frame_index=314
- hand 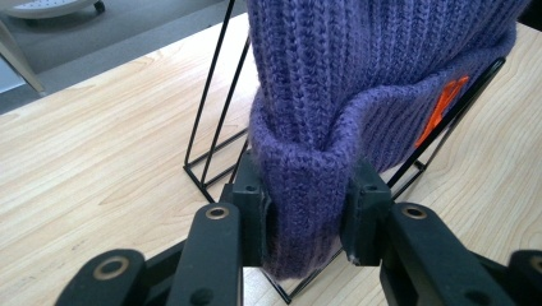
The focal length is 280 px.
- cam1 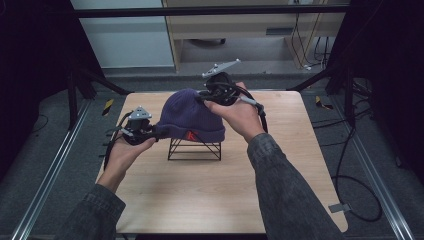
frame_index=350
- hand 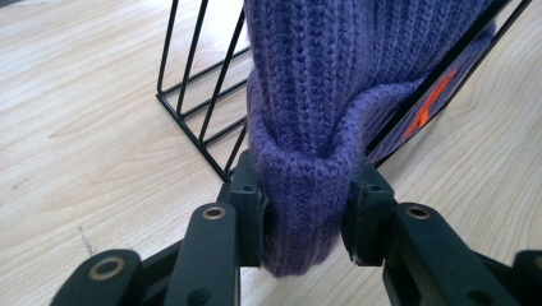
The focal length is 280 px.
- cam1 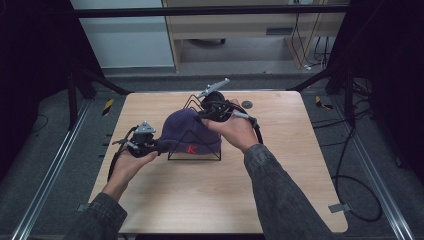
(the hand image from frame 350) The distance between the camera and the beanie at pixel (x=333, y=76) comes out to seven centimetres.
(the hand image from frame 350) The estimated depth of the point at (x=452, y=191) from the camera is twenty centimetres.
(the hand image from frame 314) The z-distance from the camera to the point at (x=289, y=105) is seven centimetres.
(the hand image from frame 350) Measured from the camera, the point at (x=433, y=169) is twenty-one centimetres away.
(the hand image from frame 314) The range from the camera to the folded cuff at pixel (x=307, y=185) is seven centimetres.
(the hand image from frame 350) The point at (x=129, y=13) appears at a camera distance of twenty-eight centimetres.
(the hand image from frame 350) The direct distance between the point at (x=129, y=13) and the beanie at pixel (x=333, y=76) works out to thirty centimetres.
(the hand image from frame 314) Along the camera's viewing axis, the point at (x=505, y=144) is thirty-one centimetres out.
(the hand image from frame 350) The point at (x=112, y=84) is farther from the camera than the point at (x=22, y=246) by seven centimetres.
